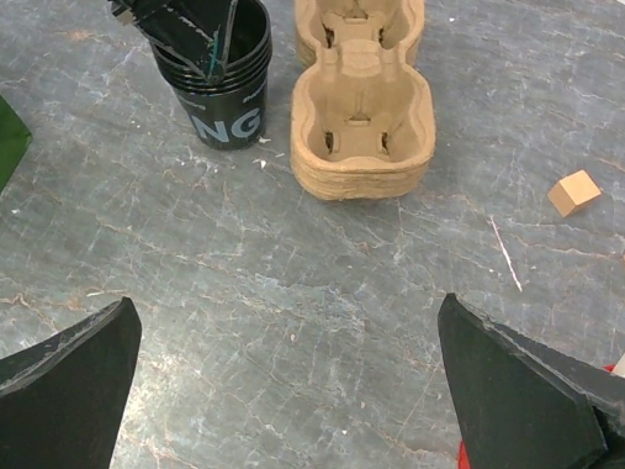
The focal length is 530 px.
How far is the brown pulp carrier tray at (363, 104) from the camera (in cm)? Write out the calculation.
True size ≈ 9.2 cm
Opposite edges: (301, 76), (422, 76)
Size in the image = 422 − 301 = 121 px
Depth = focal length × true size / size in the image = 530 × 9.2 / 121 = 40.3 cm
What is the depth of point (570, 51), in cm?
51.5
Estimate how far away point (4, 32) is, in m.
0.54
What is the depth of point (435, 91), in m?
0.50
